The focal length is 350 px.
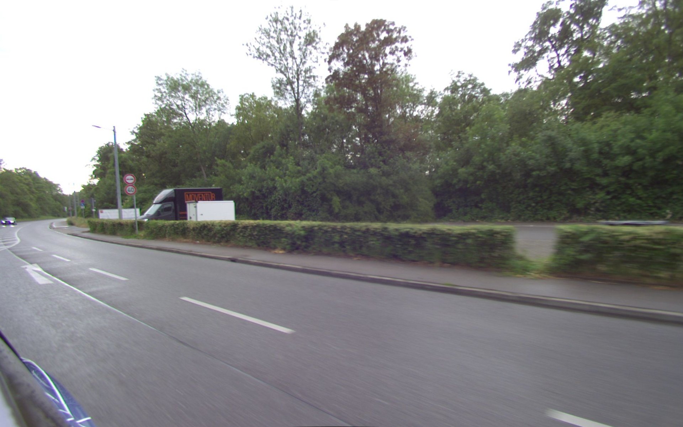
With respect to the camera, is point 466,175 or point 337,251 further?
point 466,175

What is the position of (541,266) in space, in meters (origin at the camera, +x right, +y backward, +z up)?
(3.98, -6.89, -1.03)

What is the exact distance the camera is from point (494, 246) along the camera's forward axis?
739 cm

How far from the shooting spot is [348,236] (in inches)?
392

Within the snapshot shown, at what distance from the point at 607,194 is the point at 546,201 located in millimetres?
2966

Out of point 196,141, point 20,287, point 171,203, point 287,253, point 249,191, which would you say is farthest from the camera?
point 196,141

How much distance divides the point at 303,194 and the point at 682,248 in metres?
25.5

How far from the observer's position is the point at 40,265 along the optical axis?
11497mm

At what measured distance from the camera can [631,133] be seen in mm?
18698

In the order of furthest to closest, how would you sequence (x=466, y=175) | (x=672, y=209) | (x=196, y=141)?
(x=196, y=141) > (x=466, y=175) > (x=672, y=209)

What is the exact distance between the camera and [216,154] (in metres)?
44.7

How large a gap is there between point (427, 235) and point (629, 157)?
1610cm

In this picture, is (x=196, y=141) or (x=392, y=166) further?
(x=196, y=141)

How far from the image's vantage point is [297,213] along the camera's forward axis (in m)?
30.3

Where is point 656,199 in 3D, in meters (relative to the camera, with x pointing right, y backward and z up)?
(16.66, -18.48, 0.65)

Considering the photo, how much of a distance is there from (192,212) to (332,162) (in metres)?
13.9

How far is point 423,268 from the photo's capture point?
8.14m

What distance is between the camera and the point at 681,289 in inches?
214

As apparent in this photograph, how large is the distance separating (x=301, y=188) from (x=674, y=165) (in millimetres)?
22757

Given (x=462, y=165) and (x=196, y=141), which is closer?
(x=462, y=165)

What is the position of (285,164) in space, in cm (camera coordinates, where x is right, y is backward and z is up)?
(-516, -3577, 463)

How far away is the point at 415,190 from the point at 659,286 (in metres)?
20.1

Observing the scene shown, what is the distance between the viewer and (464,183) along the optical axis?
24.8 metres
